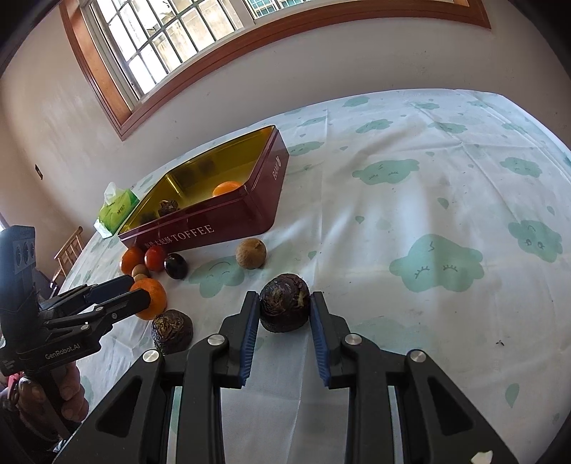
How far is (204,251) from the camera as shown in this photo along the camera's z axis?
0.228 m

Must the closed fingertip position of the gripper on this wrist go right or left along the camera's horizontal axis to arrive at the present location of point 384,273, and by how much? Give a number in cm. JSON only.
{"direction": "right", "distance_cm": 6.5}

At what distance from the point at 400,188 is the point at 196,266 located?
0.216 metres

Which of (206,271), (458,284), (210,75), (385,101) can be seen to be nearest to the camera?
(458,284)

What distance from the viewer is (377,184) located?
0.195 m

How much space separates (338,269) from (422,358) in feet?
0.308

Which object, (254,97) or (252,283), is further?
(254,97)

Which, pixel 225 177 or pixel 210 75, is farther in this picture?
pixel 210 75

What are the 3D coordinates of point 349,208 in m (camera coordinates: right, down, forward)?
(0.057, -0.030, 0.187)

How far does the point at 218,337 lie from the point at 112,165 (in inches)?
54.07

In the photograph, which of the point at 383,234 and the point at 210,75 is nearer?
the point at 383,234

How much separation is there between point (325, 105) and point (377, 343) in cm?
52.5

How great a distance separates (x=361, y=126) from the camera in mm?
304

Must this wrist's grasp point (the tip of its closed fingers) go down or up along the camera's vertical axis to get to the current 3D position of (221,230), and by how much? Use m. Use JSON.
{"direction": "up", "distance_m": 0.049}

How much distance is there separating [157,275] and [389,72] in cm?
72.4

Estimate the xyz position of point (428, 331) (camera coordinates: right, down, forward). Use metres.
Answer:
(0.079, 0.049, 0.096)

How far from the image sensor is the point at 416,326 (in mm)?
101

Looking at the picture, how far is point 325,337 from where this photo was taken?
0.081 m

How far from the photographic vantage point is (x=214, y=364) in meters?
0.068

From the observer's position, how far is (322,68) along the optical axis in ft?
1.571

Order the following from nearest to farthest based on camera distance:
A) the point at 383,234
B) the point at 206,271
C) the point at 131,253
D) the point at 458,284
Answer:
1. the point at 458,284
2. the point at 383,234
3. the point at 206,271
4. the point at 131,253

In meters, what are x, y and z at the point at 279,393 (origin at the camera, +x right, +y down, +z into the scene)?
(-0.003, 0.087, 0.106)

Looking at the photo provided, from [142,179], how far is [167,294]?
786 millimetres

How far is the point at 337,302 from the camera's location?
0.440 feet

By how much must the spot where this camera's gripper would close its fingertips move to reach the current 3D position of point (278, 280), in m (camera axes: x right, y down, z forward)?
(-0.004, -0.015, -0.005)

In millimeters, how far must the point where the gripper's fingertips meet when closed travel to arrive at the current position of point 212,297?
80

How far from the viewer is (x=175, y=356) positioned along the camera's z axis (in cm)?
7.2
